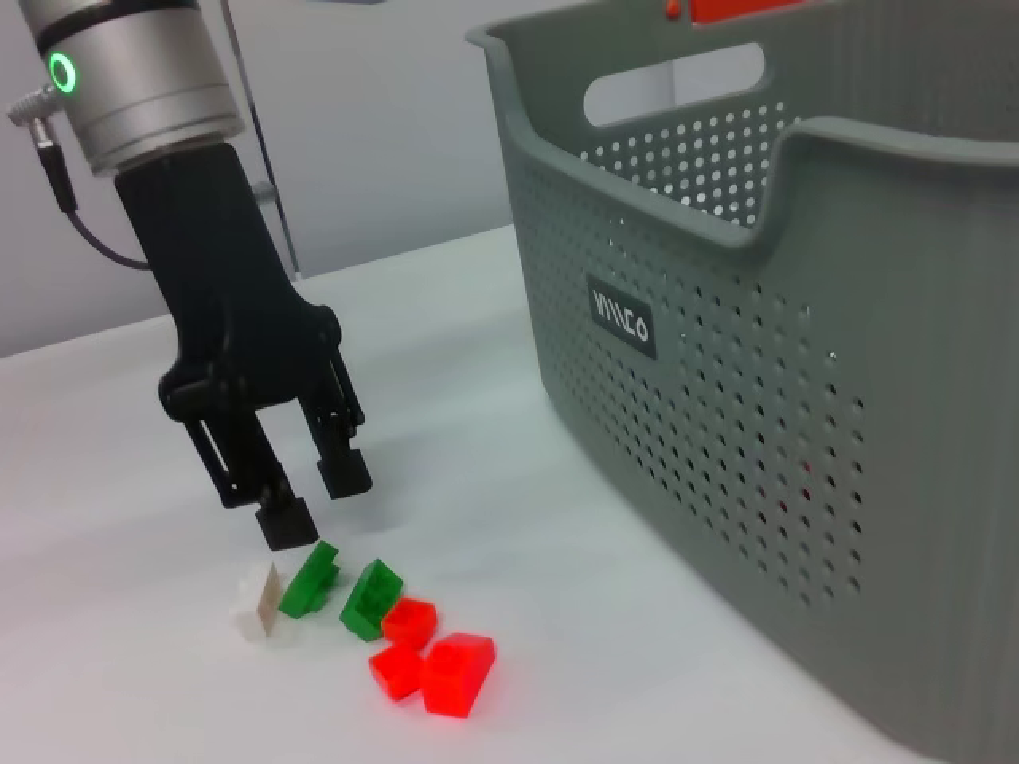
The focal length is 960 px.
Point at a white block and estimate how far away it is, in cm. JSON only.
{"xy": [257, 605], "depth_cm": 39.9}
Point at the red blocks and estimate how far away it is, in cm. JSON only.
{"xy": [433, 670], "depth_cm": 35.2}
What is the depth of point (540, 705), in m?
0.347
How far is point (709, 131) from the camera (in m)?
0.551
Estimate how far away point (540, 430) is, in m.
0.515
